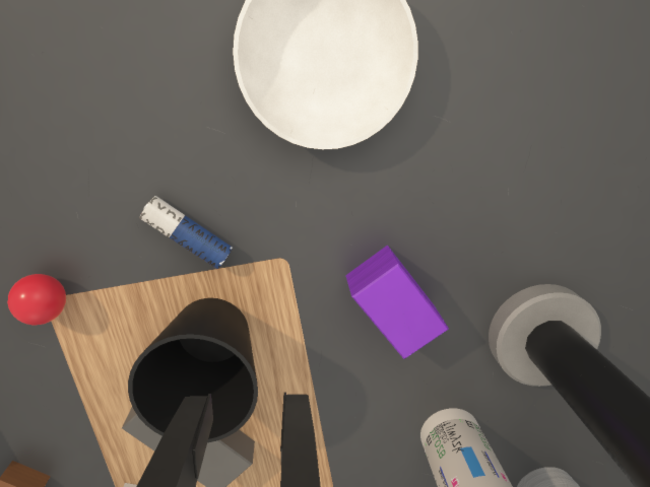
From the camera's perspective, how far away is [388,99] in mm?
341

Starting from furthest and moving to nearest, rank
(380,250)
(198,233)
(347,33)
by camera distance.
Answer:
(380,250)
(198,233)
(347,33)

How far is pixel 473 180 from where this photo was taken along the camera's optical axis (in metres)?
0.384

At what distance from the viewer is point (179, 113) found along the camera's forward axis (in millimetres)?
353

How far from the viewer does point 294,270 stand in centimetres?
39.8

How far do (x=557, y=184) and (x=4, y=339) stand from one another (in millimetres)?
471

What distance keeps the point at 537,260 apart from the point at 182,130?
1.000ft

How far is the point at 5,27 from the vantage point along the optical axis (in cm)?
32.7

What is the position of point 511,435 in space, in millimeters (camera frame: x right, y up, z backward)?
(178, -184, -467)

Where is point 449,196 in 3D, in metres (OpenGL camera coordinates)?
(0.099, 0.037, -0.387)

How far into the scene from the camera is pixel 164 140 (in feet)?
1.175

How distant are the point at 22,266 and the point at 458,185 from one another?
352 millimetres

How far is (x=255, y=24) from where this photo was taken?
32.2 centimetres

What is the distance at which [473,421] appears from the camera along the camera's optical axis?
44.4cm

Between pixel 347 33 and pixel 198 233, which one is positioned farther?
pixel 198 233

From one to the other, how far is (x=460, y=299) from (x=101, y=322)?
0.997 feet

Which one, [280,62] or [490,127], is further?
[490,127]

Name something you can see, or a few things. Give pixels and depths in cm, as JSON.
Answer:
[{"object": "battery", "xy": [185, 231], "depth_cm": 36.1}, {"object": "cup", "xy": [198, 368], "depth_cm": 40.5}, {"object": "bowl", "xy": [325, 66], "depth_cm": 34.6}, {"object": "block", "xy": [395, 302], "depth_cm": 36.5}, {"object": "ball", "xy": [37, 299], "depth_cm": 35.3}]
